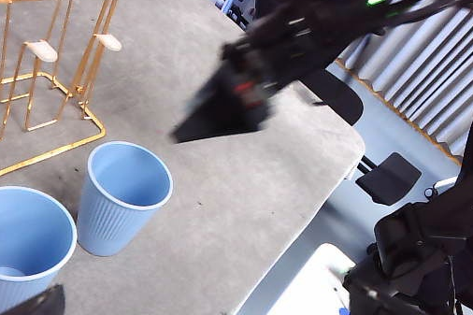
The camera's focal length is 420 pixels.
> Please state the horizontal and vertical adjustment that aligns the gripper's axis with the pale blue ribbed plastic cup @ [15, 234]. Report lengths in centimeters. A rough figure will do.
It's 17 centimeters to the left and 8 centimeters down in the gripper's frame.
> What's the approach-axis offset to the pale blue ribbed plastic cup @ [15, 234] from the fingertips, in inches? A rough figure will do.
9 inches more.
